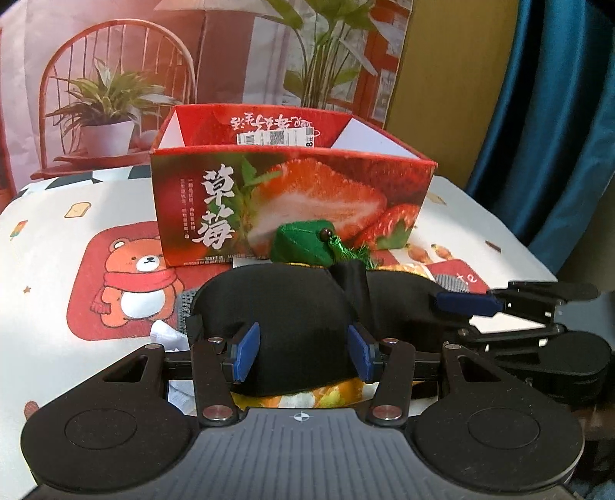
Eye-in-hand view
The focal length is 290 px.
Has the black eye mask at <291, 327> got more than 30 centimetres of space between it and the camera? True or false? False
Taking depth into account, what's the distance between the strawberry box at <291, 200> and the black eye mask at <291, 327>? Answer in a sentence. The distance separating the strawberry box at <291, 200> and the black eye mask at <291, 327> is roughly 15.6 centimetres.
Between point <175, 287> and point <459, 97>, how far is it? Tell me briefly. Point <459, 97> and point <175, 287> sit about 78.7 centimetres from each other.
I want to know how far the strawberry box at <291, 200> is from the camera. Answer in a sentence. The camera sees the strawberry box at <291, 200> at a depth of 27.3 centimetres.
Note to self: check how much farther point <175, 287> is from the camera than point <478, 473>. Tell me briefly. The extra depth of point <175, 287> over point <478, 473> is 22.8 centimetres.
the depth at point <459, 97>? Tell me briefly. The distance from the camera to point <459, 97> is 59.4 centimetres.
